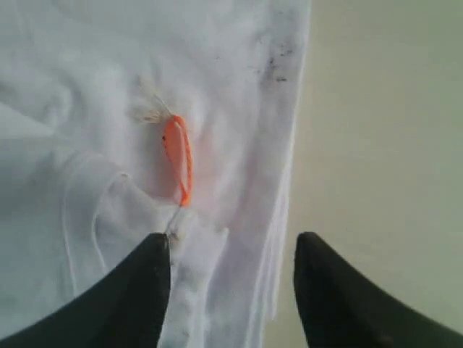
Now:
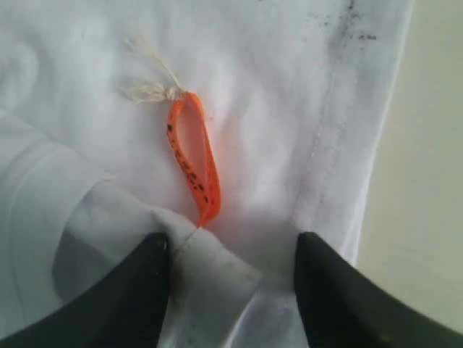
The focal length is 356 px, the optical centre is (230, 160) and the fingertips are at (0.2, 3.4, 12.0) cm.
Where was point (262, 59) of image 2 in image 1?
[222, 92]
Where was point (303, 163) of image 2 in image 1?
[251, 156]
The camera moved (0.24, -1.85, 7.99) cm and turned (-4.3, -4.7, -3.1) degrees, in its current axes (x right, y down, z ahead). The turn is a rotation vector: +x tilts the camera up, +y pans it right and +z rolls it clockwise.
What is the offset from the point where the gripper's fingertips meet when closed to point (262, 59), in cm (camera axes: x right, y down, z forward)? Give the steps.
Match in image 1: (222, 92)
Lens distortion: small
Without the rotation = (222, 92) rotated by (4.3, 4.7, 3.1) degrees = (256, 64)
Parallax in x = 256 - 262 = -6 px, too small to triangulate
Estimated depth ≈ 13.4 cm
Right of the camera = (x - centre x) * depth / focal length = (262 - 230) * 13.4 / 356 = 1.2 cm
Down from the camera = (y - centre y) * depth / focal length = (59 - 160) * 13.4 / 356 = -3.8 cm
Offset = (right, down, depth) - fingertips = (1.2, -3.8, 13.4) - (0.2, 3.4, 12.0) = (1.0, -7.2, 1.4) cm
Is that point where the fingertips would close? no
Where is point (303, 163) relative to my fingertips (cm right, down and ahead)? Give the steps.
Match in image 1: (251, 156)
Lens distortion: small
Without the rotation = (251, 156) rotated by (4.3, 4.7, 3.1) degrees = (282, 131)
Parallax in y = 131 - 163 = -32 px
Pixels from centre = 131 - 160 = -29 px
Depth = (focal length * move down - pixels from centre * move ahead) / parallax = (356 * (-1.85) - (-29) * 7.99) / (-32) = (-658.6 - (-231.71)) / (-32) = -426.89 / (-32) = 13.3 cm
Right of the camera = (x - centre x) * depth / focal length = (303 - 230) * 13.3 / 356 = 2.7 cm
Down from the camera = (y - centre y) * depth / focal length = (163 - 160) * 13.3 / 356 = 0.1 cm
Offset = (right, down, depth) - fingertips = (2.7, 0.1, 13.3) - (0.2, 3.4, 12.0) = (2.5, -3.3, 1.3) cm
Is that point where the fingertips would close? no
